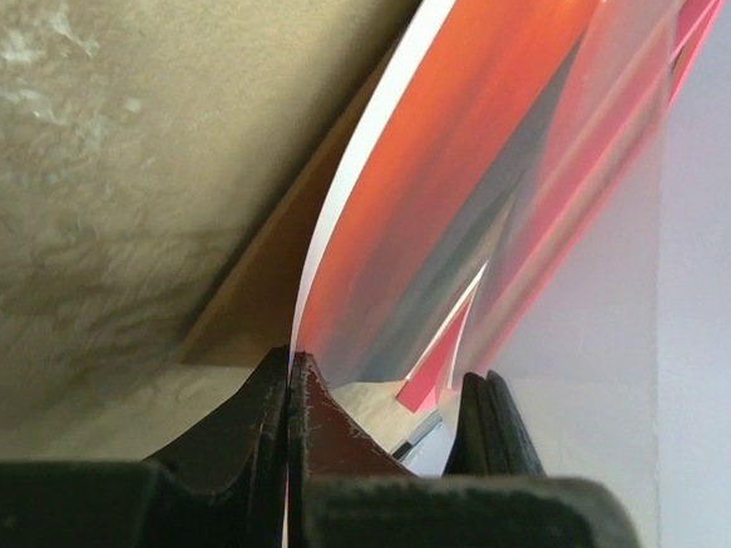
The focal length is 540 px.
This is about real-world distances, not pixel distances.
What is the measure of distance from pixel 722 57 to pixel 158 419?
79.3cm

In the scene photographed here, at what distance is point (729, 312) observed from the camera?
0.715 m

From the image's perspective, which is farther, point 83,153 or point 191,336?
point 191,336

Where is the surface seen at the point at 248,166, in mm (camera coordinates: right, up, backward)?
(-26, 24, -120)

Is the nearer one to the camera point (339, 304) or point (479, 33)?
point (479, 33)

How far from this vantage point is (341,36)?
12.0cm

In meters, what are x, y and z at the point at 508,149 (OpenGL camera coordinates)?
(0.069, 0.061, -0.269)

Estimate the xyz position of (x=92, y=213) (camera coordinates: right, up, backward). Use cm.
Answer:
(-4.9, 1.1, -9.2)

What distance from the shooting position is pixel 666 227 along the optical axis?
2.418 ft

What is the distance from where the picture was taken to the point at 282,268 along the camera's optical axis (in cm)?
15.1

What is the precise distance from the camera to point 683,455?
75.6cm

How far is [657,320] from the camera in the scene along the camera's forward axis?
2.421 feet

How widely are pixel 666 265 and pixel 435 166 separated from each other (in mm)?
658

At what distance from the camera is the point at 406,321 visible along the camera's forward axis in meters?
0.309

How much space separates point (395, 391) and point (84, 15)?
15.04 inches

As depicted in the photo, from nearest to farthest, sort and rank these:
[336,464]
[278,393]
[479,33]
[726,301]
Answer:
1. [336,464]
2. [278,393]
3. [479,33]
4. [726,301]

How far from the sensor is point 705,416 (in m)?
0.740

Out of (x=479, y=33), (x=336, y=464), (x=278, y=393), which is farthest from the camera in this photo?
(x=479, y=33)

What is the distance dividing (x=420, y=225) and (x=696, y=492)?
746 millimetres

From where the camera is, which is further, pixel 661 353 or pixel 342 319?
pixel 661 353

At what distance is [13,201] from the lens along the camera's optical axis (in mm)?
78

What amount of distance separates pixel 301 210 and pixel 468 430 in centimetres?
11.1
